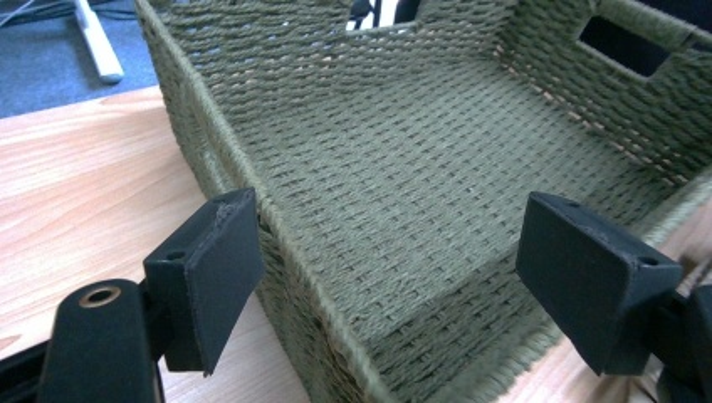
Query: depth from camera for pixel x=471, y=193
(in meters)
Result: Around 0.301 meters.
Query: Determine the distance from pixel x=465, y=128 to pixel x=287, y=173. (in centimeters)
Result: I get 18.3 centimeters.
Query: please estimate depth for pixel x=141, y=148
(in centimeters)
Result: 29.0 centimeters.
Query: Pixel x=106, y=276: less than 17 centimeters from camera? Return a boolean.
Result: False
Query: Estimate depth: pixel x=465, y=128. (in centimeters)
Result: Pixel x=465, y=128 sits about 35.6 centimeters away.
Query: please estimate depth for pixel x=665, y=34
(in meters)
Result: 0.305 meters, roughly.
